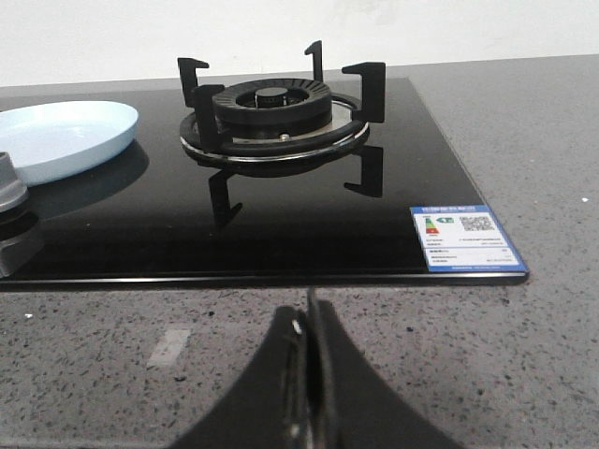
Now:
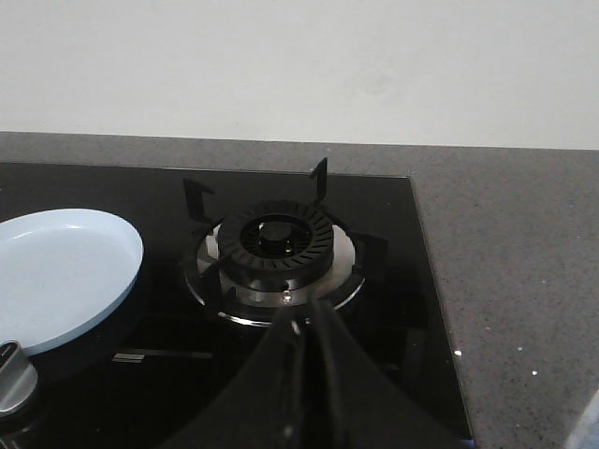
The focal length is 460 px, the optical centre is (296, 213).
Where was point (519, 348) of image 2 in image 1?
[532, 160]
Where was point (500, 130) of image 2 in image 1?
[496, 38]
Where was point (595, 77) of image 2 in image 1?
out of view
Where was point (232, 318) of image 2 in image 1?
[230, 158]
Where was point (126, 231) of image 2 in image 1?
[122, 109]
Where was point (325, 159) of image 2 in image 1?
[319, 43]
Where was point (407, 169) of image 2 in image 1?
[406, 77]
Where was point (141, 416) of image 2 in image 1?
[135, 216]
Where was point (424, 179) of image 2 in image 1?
[423, 80]
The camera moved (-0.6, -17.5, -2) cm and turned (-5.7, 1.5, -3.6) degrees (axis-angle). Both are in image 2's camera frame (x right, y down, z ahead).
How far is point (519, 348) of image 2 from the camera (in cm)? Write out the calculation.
Same point in image 1: (532, 160)
Lens distortion: small
With the camera's turn undone = (532, 160) rotated by (5.7, -1.5, 3.6) degrees = (525, 129)
Shift in y = 129 − 348 = -219 px
Pixels from centre = 129 − 213 = -84 px
Depth = (focal length × move down − pixels from centre × move ahead) ÷ shift = (460 × (-17.5) − (-84) × (-2)) ÷ (-219) = (-8050 − 168) ÷ (-219) = -8218 ÷ (-219) = 37.5 cm
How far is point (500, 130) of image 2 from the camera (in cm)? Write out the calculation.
Same point in image 1: (496, 38)
Lens distortion: small
With the camera's turn undone = (496, 38) rotated by (5.7, -1.5, 3.6) degrees = (502, -1)
Shift in y = -1 − 130 = -131 px
Pixels from centre = -1 − 213 = -214 px
Depth = (focal length × move down − pixels from centre × move ahead) ÷ shift = (460 × (-17.5) − (-214) × (-2)) ÷ (-131) = (-8050 − 428) ÷ (-131) = -8478 ÷ (-131) = 64.7 cm
